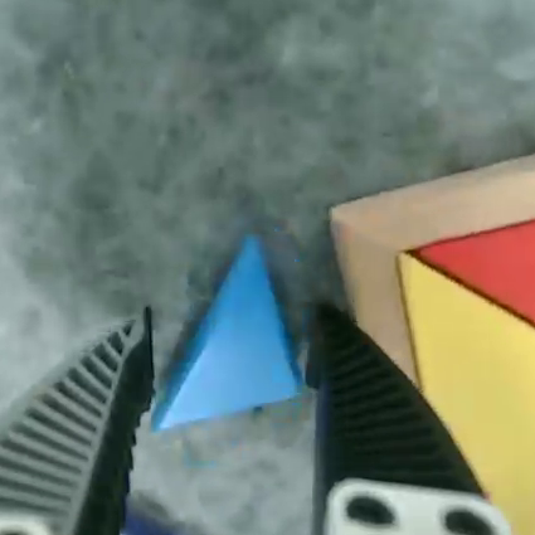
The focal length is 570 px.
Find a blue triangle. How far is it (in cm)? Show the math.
Location: (234, 360)
Opposite edges: (198, 329), (300, 385)
Size in pixels = sqrt((300 - 198)^2 + (385 - 329)^2) = 116 px
Real size ≈ 2.4 cm
Distance = focal length * real size / size in pixels = 570 * 2.4 / 116 = 11.8 cm
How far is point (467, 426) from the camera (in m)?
0.115
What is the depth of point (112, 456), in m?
0.092
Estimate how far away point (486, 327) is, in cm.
10.7
